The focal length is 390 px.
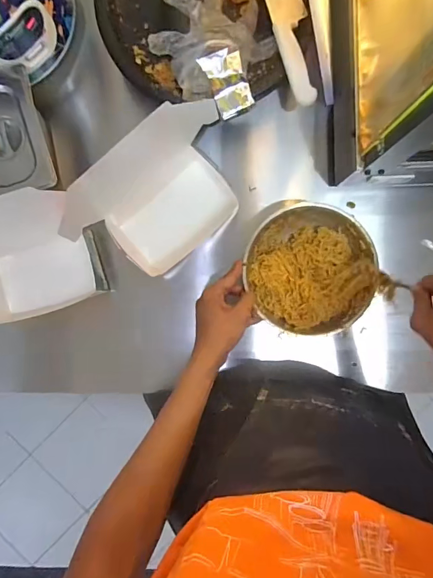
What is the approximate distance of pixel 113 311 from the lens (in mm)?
2303

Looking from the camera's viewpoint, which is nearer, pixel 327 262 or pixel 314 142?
pixel 327 262

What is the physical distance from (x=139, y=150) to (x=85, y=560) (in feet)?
1.546

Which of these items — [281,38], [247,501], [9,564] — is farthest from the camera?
[9,564]

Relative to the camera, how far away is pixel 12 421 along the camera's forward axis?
184.4cm

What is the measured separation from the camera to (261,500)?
0.322 m

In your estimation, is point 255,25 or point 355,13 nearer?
point 355,13

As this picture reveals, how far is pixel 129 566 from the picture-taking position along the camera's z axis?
37.1 cm

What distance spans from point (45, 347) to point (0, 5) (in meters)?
1.924

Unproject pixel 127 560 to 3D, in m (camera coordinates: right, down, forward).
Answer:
(-0.084, 0.257, 0.372)

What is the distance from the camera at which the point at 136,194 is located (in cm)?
60.4

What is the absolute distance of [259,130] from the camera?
827 mm

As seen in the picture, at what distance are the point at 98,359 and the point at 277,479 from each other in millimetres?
2038

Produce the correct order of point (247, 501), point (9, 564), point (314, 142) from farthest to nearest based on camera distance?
point (9, 564)
point (314, 142)
point (247, 501)

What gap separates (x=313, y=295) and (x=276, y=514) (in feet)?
1.094

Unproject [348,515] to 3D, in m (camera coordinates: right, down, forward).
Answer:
(0.107, 0.183, 0.316)

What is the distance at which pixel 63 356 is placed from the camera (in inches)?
87.19

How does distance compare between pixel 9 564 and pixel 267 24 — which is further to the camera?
pixel 9 564

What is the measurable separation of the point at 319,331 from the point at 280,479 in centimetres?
25.8

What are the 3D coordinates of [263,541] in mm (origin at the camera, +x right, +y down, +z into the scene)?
(35, 189, 294)

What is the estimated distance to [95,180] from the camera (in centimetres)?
52.4

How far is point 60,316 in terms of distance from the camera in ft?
7.236

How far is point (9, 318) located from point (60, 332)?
168.3 cm
